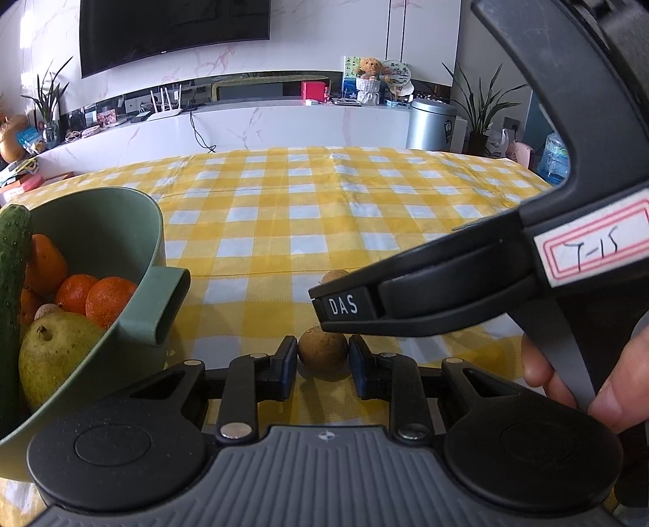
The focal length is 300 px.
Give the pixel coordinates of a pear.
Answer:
(53, 352)

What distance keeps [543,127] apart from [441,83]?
1073 mm

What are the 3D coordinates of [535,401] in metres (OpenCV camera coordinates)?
(0.056, 0.035, 0.061)

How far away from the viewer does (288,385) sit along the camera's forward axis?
111mm

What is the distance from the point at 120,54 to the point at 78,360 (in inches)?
77.79

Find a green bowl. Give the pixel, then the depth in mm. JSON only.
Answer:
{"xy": [122, 227], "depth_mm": 169}

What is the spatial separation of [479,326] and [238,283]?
0.174 metres

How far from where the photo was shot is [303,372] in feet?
0.522

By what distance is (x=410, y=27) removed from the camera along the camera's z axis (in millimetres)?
1361

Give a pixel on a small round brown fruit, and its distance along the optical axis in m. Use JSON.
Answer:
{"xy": [323, 348], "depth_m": 0.140}

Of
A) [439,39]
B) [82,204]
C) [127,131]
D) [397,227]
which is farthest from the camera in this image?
[439,39]

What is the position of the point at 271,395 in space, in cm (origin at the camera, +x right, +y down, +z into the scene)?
(-2.0, 4.6, 10.3)

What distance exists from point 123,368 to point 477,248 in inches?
4.44

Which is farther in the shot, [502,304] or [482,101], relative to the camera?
[482,101]

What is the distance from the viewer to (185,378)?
0.083 meters

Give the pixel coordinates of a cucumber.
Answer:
[12, 259]

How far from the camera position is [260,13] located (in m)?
1.162

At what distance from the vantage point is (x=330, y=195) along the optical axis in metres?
0.332

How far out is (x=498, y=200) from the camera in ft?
1.190

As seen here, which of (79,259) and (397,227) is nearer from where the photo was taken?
(79,259)

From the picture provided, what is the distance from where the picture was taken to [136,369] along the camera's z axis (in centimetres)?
9.1
